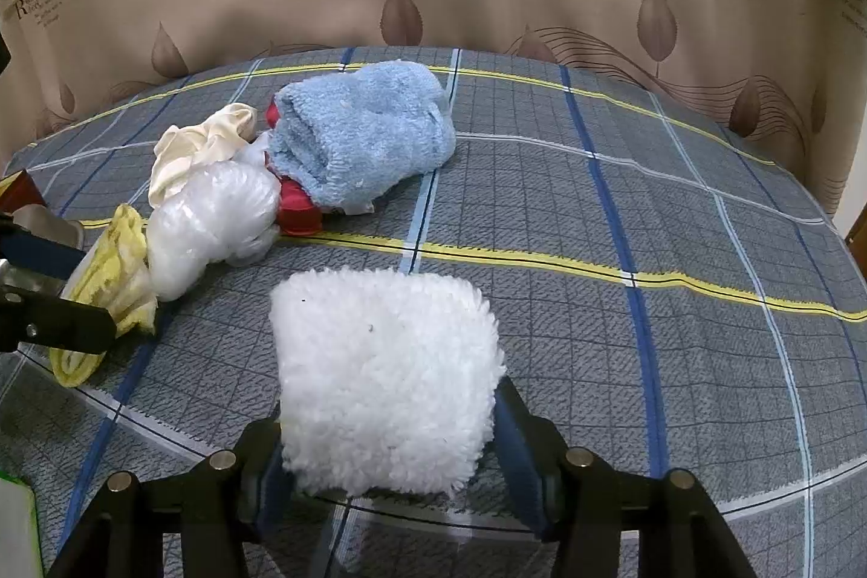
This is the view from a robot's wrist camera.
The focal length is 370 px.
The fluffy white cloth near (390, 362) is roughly 6.0 centimetres across.
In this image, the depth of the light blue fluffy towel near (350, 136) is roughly 13.8 centimetres.
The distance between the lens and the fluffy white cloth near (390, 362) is 9.7 centimetres.
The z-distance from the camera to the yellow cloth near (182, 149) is 19.2 centimetres.
